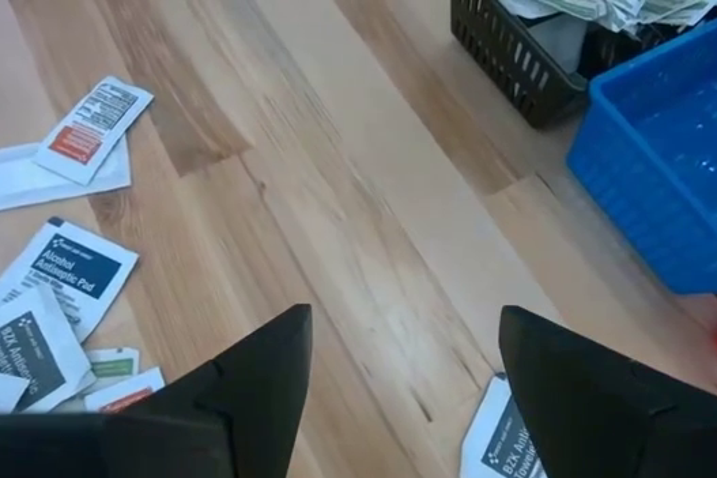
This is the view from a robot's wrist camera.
the thin white packet @ (72, 260) lateral side: Left.
axial distance tip to the thin white packet @ (72, 260): 0.09 m.
